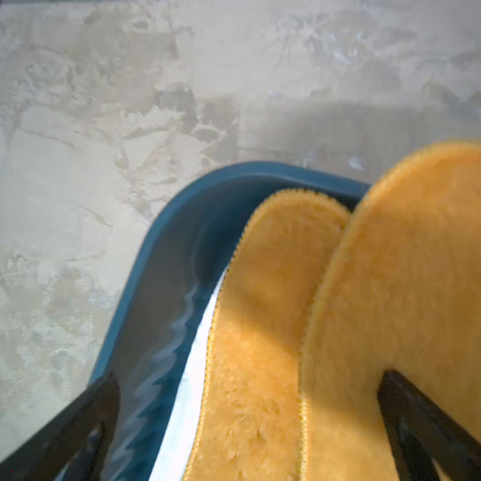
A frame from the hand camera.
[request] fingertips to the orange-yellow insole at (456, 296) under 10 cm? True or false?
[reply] true
